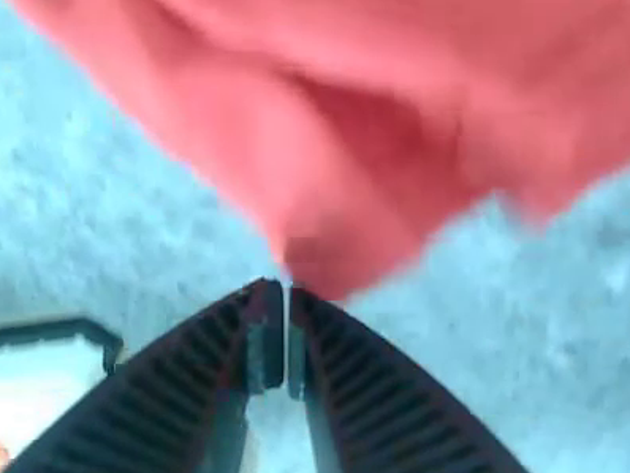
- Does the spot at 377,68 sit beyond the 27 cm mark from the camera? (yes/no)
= no
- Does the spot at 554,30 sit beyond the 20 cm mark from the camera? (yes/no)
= no
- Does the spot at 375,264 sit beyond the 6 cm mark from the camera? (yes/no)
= yes
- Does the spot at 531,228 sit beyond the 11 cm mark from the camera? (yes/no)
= yes
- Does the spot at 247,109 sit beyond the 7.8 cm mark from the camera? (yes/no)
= yes
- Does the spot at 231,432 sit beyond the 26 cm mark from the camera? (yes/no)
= no
